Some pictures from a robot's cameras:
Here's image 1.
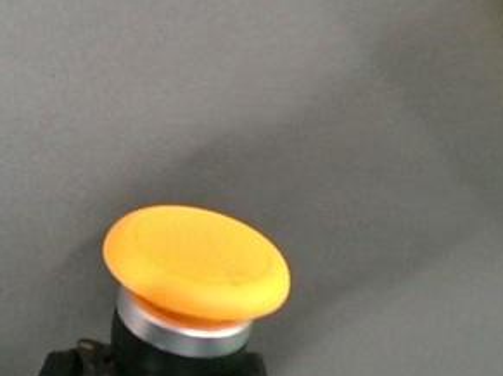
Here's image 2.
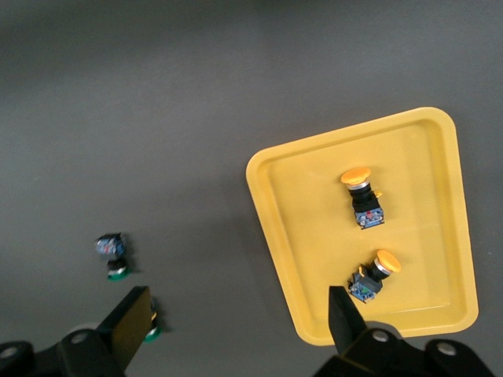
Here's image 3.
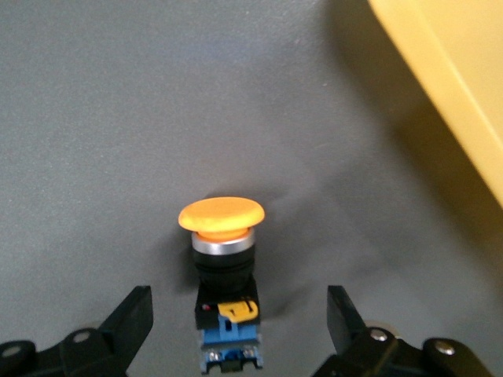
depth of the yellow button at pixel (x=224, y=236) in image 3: 13.5 cm
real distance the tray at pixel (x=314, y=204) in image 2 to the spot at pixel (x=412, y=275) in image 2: 18.5 cm
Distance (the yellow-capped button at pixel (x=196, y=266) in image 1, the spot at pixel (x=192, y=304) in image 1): 0.9 cm
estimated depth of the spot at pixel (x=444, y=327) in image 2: 44.0 cm
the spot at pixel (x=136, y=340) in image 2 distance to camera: 13.4 cm
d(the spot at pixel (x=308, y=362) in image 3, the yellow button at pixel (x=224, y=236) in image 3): 10.9 cm
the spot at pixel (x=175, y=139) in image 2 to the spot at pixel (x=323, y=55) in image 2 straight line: 23.9 cm
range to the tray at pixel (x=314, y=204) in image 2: 44.6 cm
